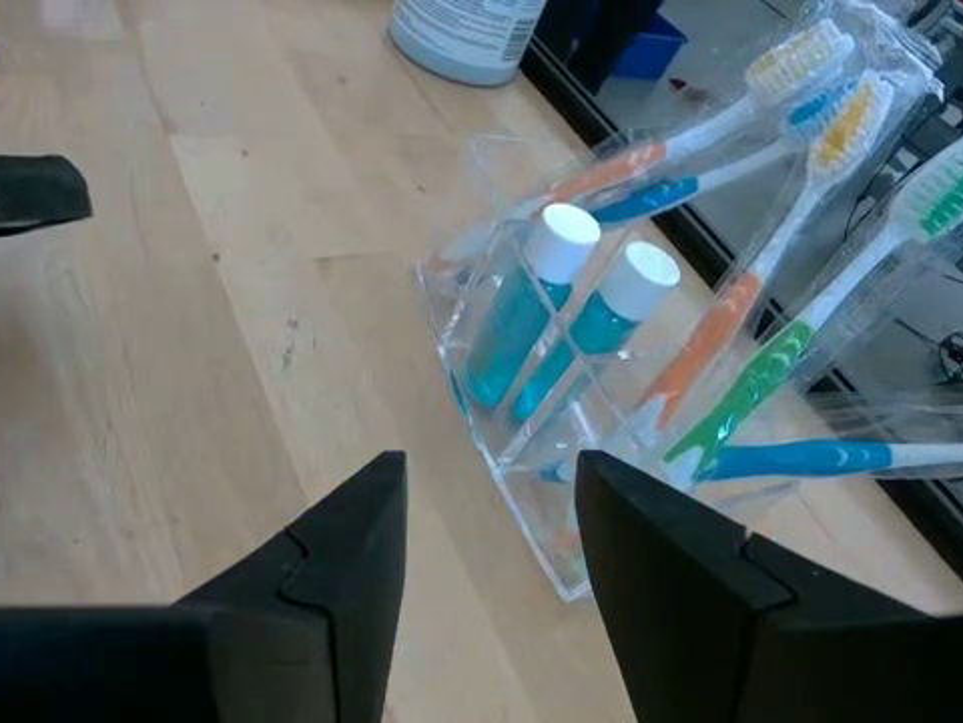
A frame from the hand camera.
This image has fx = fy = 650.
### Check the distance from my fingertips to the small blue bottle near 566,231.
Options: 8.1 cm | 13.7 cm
13.7 cm

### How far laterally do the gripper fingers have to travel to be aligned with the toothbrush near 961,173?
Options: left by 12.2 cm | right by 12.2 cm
right by 12.2 cm

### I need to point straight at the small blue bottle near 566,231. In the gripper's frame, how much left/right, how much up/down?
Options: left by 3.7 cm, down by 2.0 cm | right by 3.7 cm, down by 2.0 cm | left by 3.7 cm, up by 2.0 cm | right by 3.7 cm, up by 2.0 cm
right by 3.7 cm, up by 2.0 cm

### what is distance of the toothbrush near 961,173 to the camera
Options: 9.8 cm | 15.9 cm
15.9 cm

